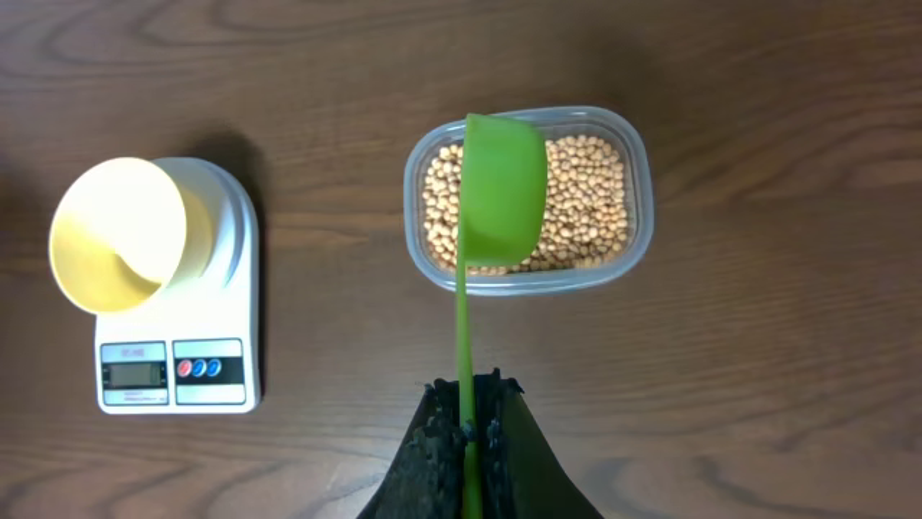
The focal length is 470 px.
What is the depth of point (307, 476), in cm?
38.1
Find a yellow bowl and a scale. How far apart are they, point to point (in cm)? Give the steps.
Yellow bowl: pixel (130, 240), depth ≈ 38.9 cm
Scale: pixel (177, 358), depth ≈ 39.4 cm
Gap across the image ≈ 10.7 cm
Depth gap = 39.4 − 38.9 = 0.5 cm
Straight-line distance = √(gap across the image² + depth gap²) = √(10.7² + 0.5²) = 10.7 cm
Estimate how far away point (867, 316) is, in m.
0.321
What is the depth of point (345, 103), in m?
0.420
